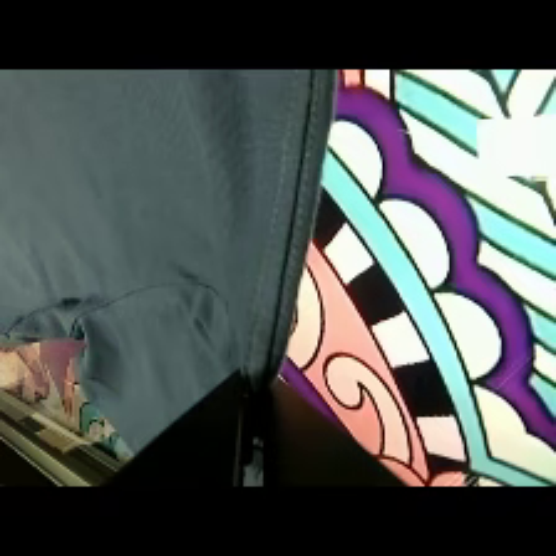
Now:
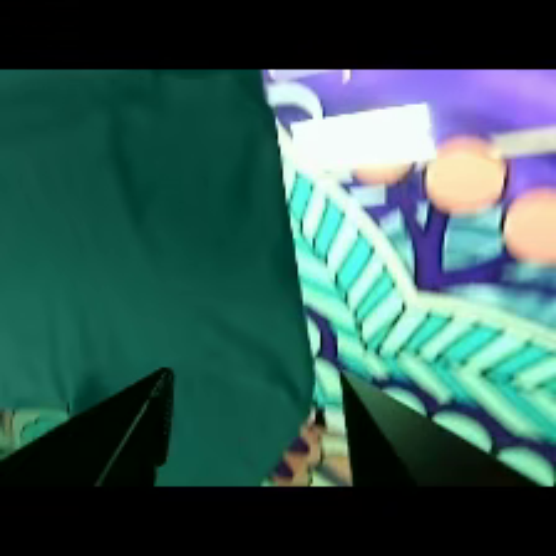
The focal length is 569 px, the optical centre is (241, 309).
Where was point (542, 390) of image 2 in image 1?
out of view
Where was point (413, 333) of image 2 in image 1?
out of view
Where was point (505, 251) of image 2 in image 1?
out of view
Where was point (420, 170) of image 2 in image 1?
out of view
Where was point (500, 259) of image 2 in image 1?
out of view
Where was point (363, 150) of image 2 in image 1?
out of view
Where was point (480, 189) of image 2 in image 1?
out of view
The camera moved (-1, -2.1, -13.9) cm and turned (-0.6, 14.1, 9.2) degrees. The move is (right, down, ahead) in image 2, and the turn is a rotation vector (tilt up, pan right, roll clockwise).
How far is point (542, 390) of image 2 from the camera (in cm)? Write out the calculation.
In image 1: out of view, so can't triangulate
Estimated depth ≈ 27.4 cm
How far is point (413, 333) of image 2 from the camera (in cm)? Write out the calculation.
In image 1: out of view, so can't triangulate
Estimated depth ≈ 29.2 cm
